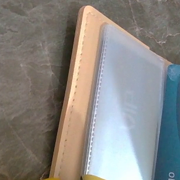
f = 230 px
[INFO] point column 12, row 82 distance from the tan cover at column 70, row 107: 2.6cm.
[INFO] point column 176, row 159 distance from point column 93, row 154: 5.9cm.
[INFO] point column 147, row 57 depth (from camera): 13.5cm.
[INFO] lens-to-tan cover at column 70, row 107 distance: 9.7cm.
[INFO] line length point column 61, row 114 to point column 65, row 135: 1.3cm.
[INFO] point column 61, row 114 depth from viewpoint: 10.5cm.
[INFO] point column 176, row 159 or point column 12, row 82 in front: Point column 12, row 82.
